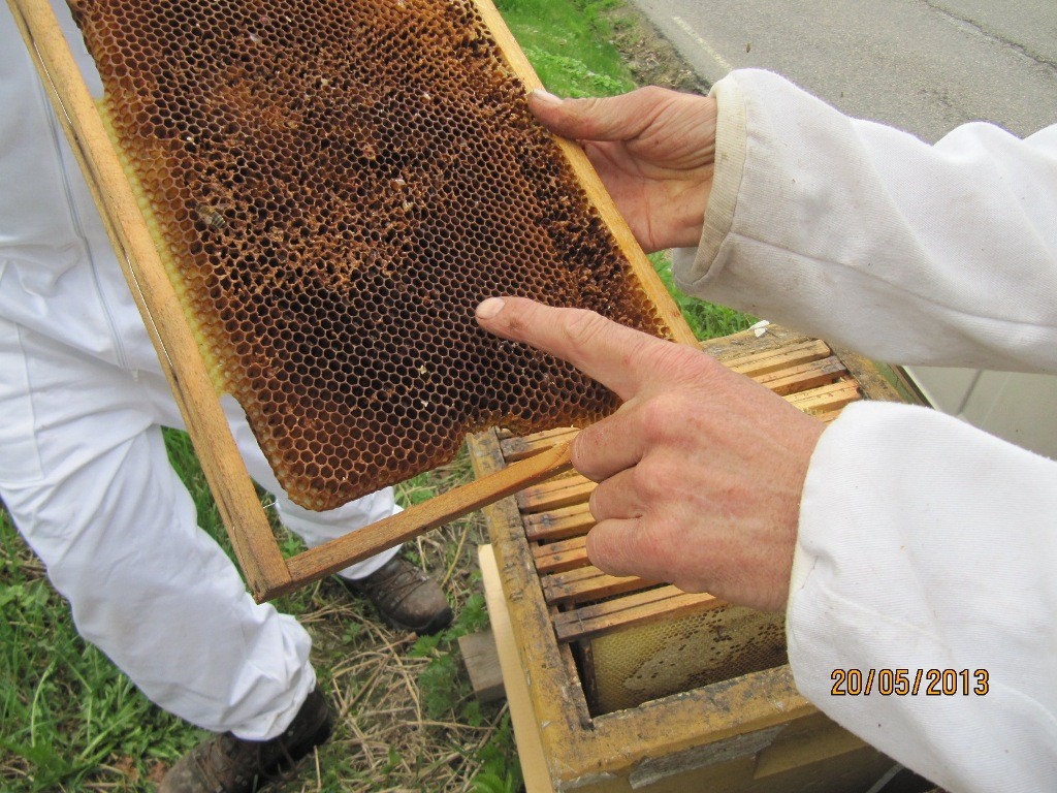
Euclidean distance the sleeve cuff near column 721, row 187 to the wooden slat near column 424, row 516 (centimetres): 27.7
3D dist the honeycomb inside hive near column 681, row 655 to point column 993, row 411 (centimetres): 46.8
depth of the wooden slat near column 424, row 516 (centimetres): 52.3
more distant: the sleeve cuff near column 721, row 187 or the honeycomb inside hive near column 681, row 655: honeycomb inside hive
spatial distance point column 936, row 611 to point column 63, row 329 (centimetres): 57.8
